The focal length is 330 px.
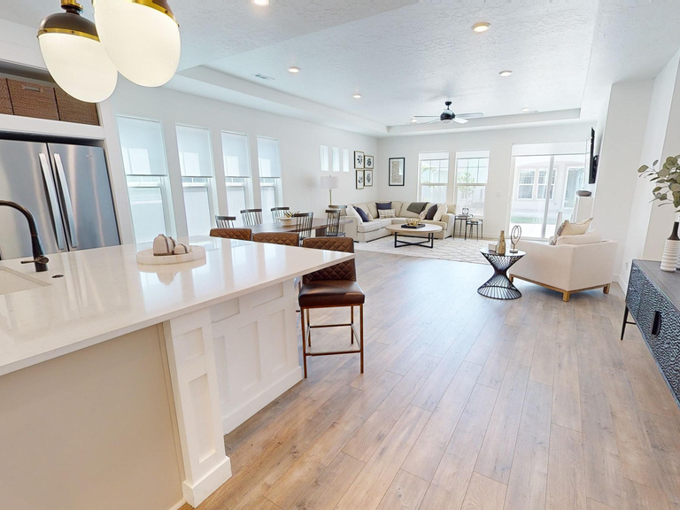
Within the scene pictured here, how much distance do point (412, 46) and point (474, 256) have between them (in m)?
3.86

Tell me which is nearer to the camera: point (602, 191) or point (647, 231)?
point (647, 231)

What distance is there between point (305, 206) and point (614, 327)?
19.4 feet

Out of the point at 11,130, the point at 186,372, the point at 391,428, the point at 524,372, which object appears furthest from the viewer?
the point at 11,130

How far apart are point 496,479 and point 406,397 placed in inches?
27.1

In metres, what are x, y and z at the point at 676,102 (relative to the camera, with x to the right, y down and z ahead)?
(3.22, -1.46, 2.80)

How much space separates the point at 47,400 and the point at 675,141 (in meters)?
4.75

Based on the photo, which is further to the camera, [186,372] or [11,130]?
[11,130]

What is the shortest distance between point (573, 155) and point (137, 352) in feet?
28.5

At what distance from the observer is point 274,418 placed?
1966 mm

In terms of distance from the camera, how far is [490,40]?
10.6ft

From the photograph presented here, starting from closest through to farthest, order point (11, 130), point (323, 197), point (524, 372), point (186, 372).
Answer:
point (186, 372) < point (524, 372) < point (11, 130) < point (323, 197)

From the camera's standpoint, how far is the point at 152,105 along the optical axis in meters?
4.68

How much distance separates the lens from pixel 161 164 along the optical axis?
4.92 meters

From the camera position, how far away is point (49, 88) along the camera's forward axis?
313cm

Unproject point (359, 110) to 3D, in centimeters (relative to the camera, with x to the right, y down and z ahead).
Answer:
(46, -302, 678)

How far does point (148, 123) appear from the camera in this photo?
4.76 meters

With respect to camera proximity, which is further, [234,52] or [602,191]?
[602,191]

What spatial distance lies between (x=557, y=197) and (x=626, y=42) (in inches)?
205

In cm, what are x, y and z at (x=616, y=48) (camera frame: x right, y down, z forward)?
(266, -198, 288)

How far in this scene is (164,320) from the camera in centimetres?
119

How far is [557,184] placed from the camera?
720cm

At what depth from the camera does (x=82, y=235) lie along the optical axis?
3.29 m
